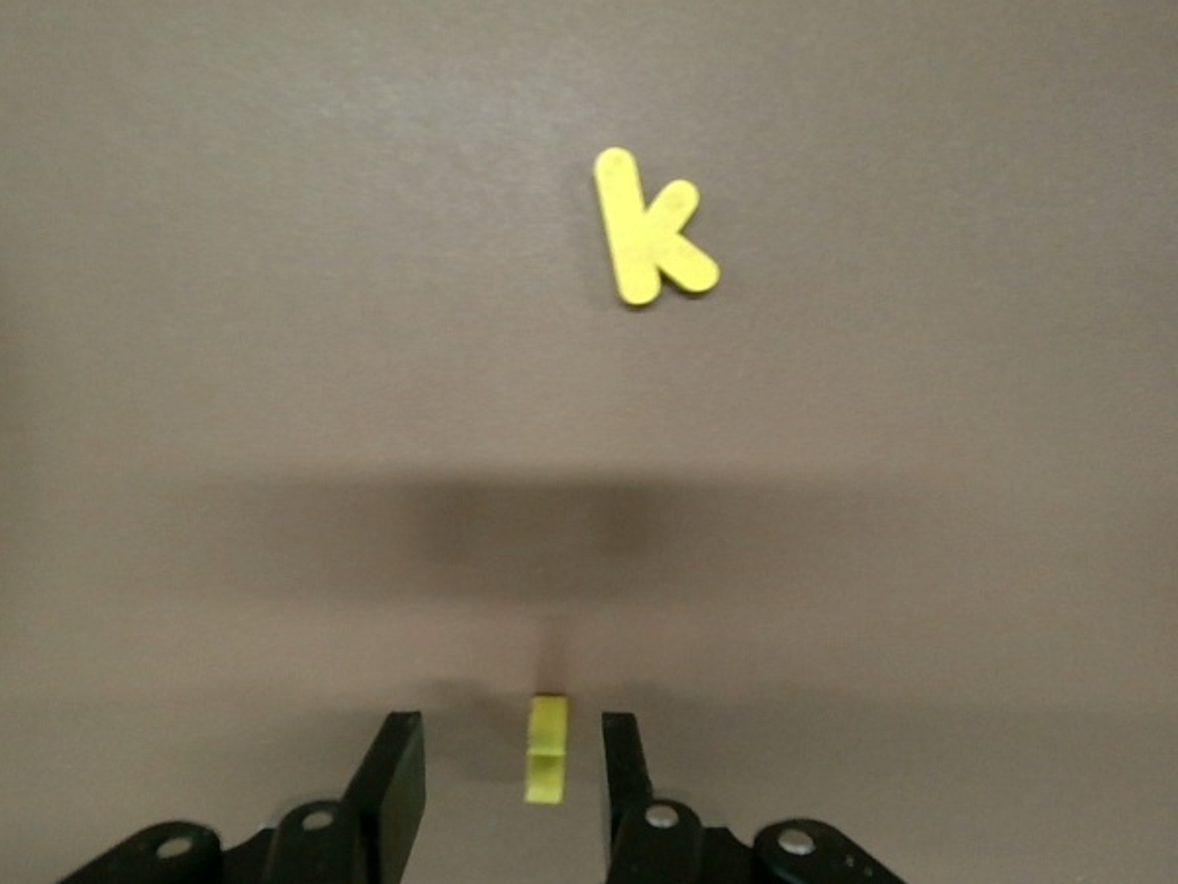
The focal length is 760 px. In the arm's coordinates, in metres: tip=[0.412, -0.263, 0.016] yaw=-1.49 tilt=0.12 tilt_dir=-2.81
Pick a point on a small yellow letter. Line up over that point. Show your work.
Small yellow letter: at (649, 244)
Spot straight below the gripper: (512, 696)
Offset right in the picture ≈ 0.033 m
Offset up in the picture ≈ 0.108 m
Picture right, in the arm's axes = (cos(yaw), sin(yaw)) = (cos(-1.49), sin(-1.49)) = (0.081, -0.997)
Picture up, in the arm's axes = (-sin(yaw), cos(yaw)) = (0.997, 0.081)
Move = offset right * picture right + offset up * picture up = 0.033 * (0.081, -0.997) + 0.108 * (0.997, 0.081) = (0.110, -0.024) m
Target = tip + move = (0.412, -0.263) + (0.110, -0.024) = (0.522, -0.287) m
Distance to move = sqrt(0.110^2 + (-0.024)^2) = 0.113 m
Already lined up (within 0.02 m)? 0.113 >= 0.02, so no
